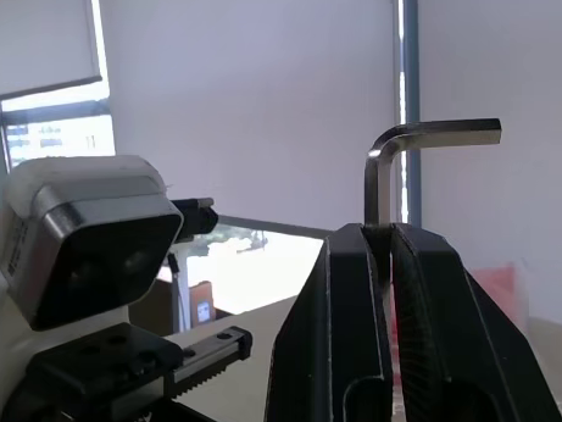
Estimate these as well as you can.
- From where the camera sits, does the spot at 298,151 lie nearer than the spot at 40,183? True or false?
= false
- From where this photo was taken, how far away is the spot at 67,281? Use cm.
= 12.6
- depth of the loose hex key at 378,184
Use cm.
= 10.4
